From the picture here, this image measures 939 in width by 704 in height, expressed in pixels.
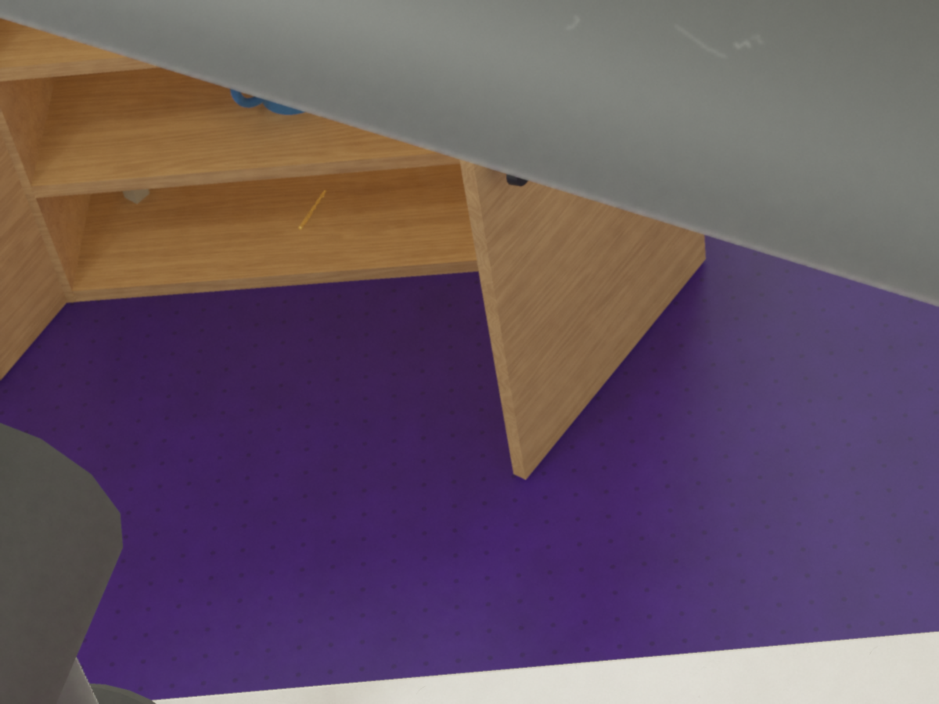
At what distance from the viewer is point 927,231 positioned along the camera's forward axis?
0.349 m

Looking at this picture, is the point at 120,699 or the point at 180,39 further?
the point at 120,699

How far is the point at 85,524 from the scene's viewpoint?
644 mm

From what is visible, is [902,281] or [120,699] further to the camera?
[120,699]

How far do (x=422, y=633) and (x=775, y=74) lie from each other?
1556mm

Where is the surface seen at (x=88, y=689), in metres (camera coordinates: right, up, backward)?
(-0.126, -0.112, -0.686)

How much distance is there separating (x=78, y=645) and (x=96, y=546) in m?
0.032

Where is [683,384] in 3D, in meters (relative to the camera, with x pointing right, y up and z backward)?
(0.209, -0.032, -2.021)

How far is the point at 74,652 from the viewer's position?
647 millimetres

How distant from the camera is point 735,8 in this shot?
0.340 m

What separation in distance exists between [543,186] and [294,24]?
55.93 inches

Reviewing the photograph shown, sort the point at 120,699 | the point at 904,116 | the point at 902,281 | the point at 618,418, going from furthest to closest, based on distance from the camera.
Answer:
the point at 618,418 > the point at 120,699 > the point at 902,281 > the point at 904,116

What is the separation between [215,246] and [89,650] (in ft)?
1.644

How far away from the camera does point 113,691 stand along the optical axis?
0.769m

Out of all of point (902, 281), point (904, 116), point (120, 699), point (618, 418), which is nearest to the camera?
point (904, 116)

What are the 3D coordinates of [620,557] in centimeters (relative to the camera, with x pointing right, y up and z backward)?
(13.9, -18.8, -189.4)

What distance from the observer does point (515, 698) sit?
78.6 cm

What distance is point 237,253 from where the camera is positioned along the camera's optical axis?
219.4cm

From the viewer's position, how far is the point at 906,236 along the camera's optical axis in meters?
0.350

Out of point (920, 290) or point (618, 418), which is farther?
point (618, 418)

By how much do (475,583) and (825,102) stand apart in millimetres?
1574

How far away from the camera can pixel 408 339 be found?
6.906ft
